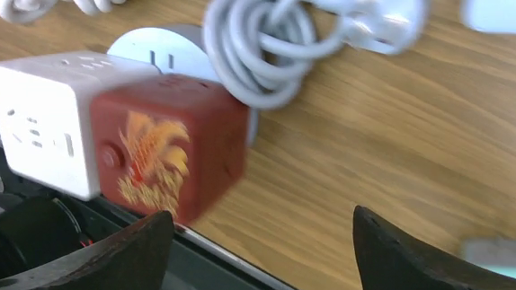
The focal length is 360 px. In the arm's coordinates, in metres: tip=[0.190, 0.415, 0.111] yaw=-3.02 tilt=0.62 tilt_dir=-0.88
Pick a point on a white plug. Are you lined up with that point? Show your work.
White plug: pixel (41, 94)
Going straight down, the gripper lands at: (314, 157)
Offset right in the image: about -0.106 m
Offset up in the image: about 0.048 m
Image right, in the arm's axes = (cos(yaw), sin(yaw)) = (cos(-3.02), sin(-3.02)) = (-0.993, -0.121)
Image up, in the arm's axes = (-sin(yaw), cos(yaw)) = (0.121, -0.993)
Move = offset right * image right + offset up * image up = -0.106 * (-0.993, -0.121) + 0.048 * (0.121, -0.993) = (0.111, -0.035) m
Goal = tip + move = (0.190, 0.415) + (0.111, -0.035) = (0.301, 0.380) m
Distance to move = sqrt(0.111^2 + (-0.035)^2) = 0.116 m
Lined up (within 0.02 m)? 0.116 >= 0.02, so no
